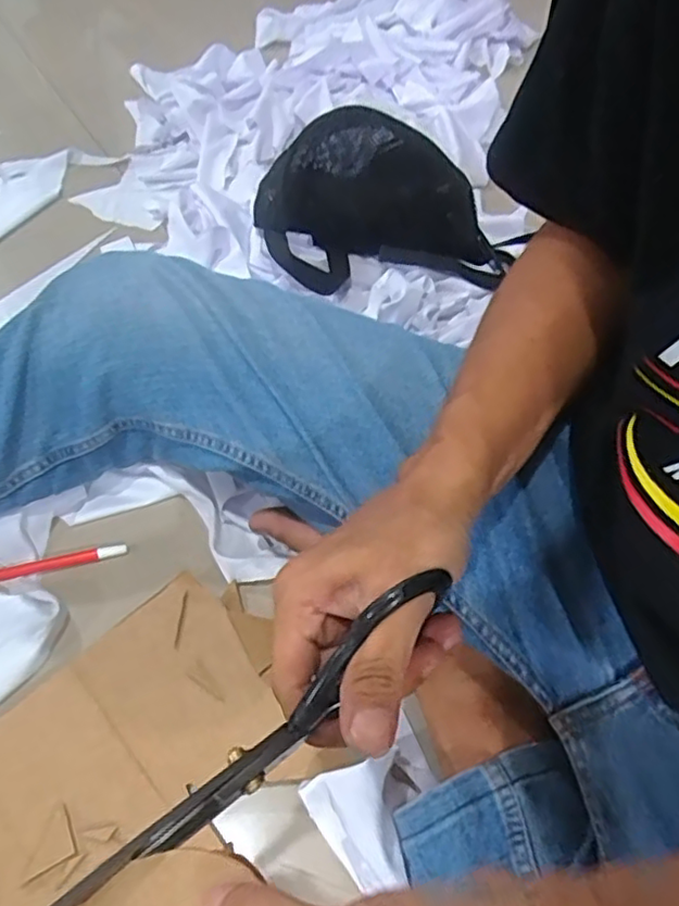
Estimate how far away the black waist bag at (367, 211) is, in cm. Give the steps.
Opposite edges: (270, 256), (513, 256)
Physical span ≈ 24.5 cm
Apparent span = 513 - 270 = 243 px
Focal length ≈ 650 px
Distance from the camera = focal length * physical span / apparent span = 650 * 24.5 / 243 = 65.5 cm
